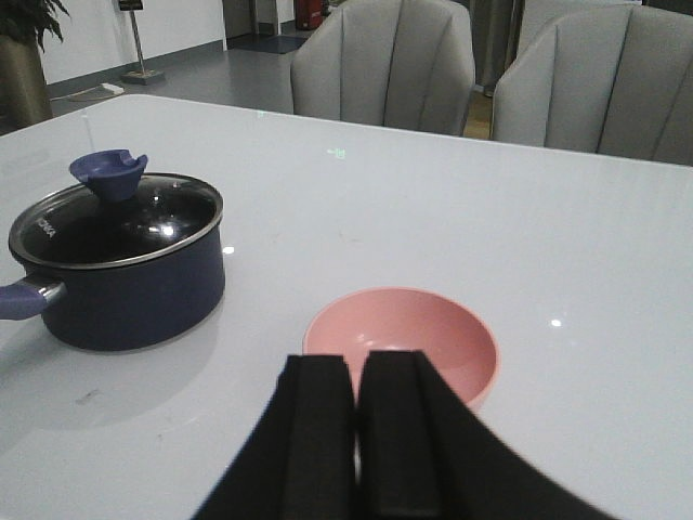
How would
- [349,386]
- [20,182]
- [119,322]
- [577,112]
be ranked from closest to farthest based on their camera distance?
[349,386], [119,322], [20,182], [577,112]

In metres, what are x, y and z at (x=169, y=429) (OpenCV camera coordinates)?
(-0.122, 0.127, 0.376)

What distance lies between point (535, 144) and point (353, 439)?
48.77 inches

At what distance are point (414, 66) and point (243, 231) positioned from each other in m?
0.886

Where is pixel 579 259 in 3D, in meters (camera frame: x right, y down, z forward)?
(0.252, 0.013, 0.571)

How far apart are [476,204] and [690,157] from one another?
25.78 inches

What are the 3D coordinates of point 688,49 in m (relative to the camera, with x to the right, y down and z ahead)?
(0.690, -0.396, 1.072)

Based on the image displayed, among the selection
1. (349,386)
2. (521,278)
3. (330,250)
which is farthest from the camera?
(330,250)

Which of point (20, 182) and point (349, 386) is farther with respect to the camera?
point (20, 182)

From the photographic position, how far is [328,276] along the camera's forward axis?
54.0 cm

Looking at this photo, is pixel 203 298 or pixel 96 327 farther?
pixel 203 298

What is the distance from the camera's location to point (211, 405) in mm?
394

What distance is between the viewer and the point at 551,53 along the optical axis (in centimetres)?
117.2

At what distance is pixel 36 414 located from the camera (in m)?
0.388

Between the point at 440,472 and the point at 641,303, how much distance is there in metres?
0.502

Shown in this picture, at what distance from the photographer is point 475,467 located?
0.074 metres

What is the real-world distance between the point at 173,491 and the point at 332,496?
0.305 m

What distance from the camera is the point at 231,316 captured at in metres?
0.484

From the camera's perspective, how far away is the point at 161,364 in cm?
43.1

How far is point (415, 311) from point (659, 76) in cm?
99.5

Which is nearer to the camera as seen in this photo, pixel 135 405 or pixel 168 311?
pixel 135 405

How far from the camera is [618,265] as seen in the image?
561 mm

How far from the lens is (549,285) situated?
1.738ft
